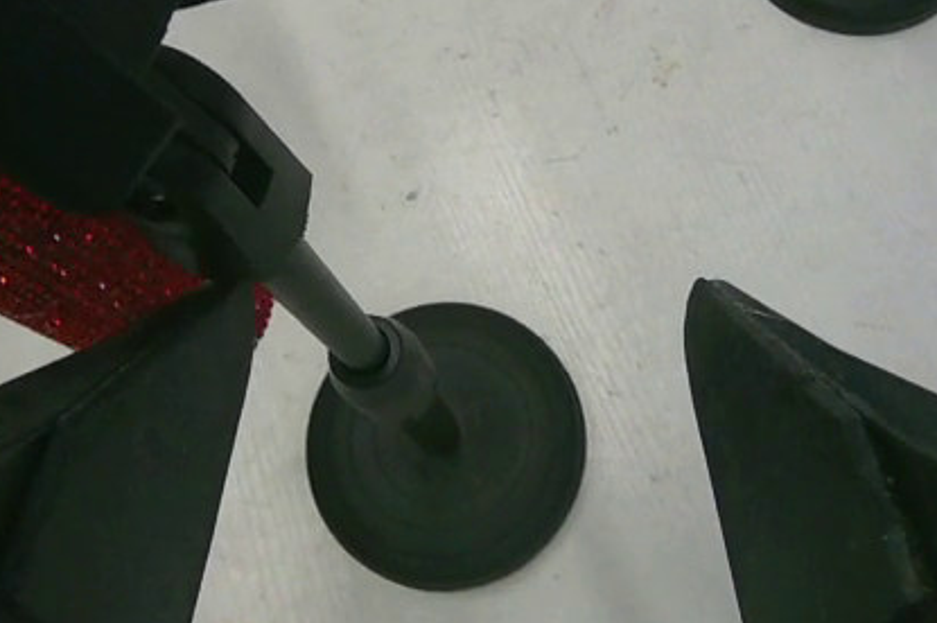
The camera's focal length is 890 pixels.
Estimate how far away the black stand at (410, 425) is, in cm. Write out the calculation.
Actual size ~ 10.3 cm
Edge pixels: (362, 562), (453, 305)
Size in the image = sqrt((453 - 362)**2 + (562 - 305)**2) = 273 px
Depth = focal length * actual size / size in the image = 890 * 10.3 / 273 = 33.6 cm
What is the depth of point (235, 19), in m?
0.43
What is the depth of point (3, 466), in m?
0.07
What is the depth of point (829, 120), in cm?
39.1
